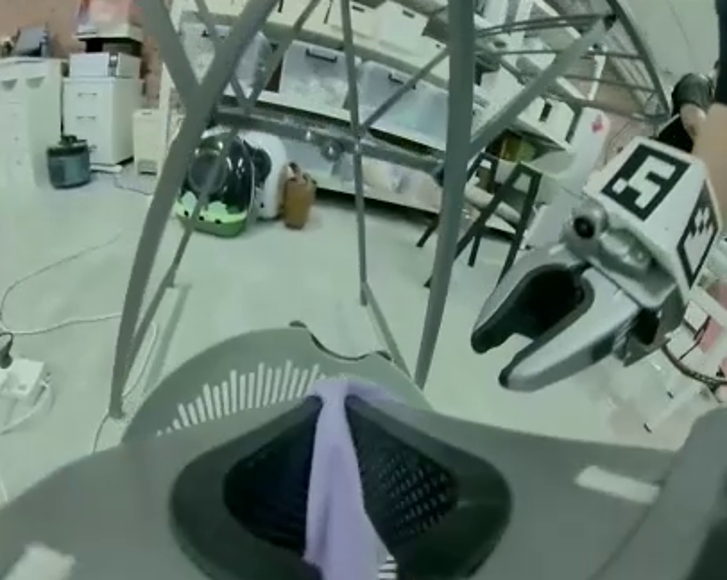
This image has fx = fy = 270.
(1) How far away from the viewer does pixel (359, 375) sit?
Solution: around 37.7 centimetres
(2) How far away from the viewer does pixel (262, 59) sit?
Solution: around 115.3 centimetres
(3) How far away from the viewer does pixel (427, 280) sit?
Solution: around 128.3 centimetres
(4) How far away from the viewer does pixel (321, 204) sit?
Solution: around 168.6 centimetres
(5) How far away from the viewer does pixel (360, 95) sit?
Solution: around 133.2 centimetres
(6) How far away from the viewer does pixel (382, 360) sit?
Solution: around 35.3 centimetres
